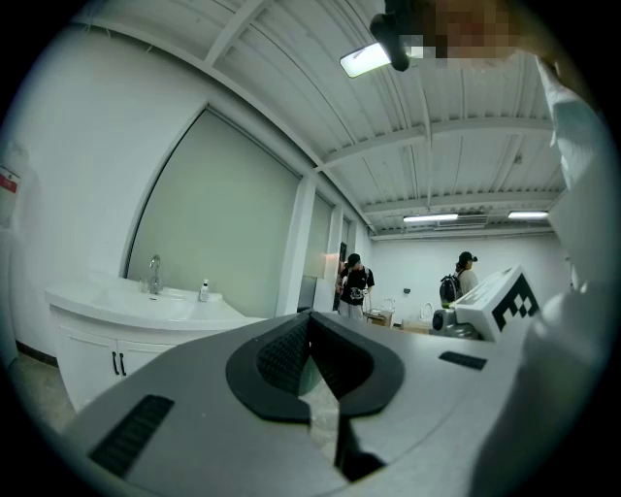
Please tell me the depth of the spot at pixel (295, 298) as seen from the camera. Report lengths in meters. Round it. Answer: 1.7 m.
Report the depth value at the spot at pixel (244, 310). Report lengths in meters. Round it. Answer: 1.3 m.
Let me know the depth of the spot at pixel (403, 213). Report lengths in meters. Round it. Answer: 2.8 m.
